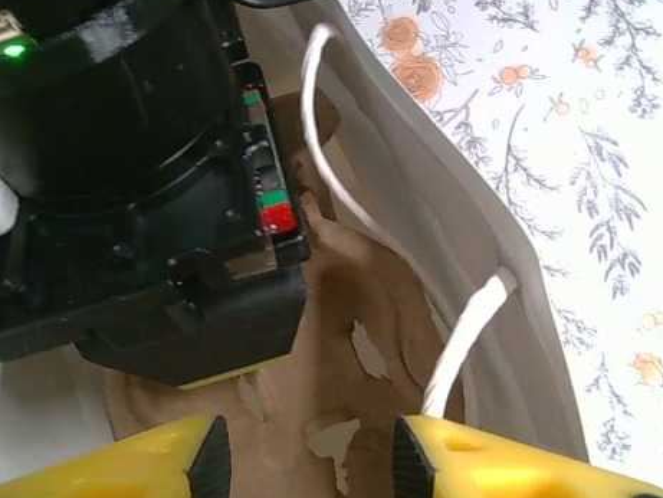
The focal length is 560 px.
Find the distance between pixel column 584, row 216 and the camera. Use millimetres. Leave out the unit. 345
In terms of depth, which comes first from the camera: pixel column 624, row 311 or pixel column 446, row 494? pixel column 446, row 494
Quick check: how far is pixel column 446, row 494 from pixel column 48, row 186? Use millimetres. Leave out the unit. 90
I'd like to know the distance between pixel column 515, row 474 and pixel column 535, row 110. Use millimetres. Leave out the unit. 339
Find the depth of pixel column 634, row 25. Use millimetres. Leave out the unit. 362
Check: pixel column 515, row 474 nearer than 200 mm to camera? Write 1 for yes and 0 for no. 1
